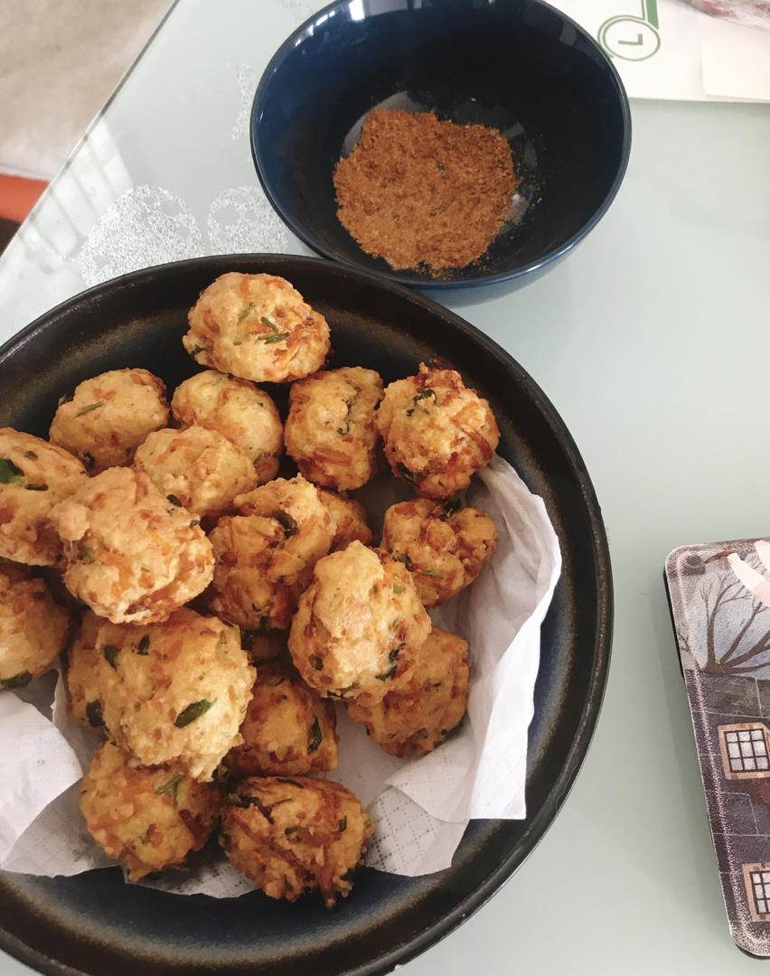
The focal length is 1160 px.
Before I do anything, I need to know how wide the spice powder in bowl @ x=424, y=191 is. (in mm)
around 60 millimeters
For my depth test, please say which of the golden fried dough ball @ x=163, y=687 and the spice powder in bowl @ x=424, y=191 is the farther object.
the spice powder in bowl
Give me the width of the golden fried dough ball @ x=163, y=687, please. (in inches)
around 2.1 inches
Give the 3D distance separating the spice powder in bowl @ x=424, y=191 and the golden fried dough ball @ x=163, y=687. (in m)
around 0.221 meters
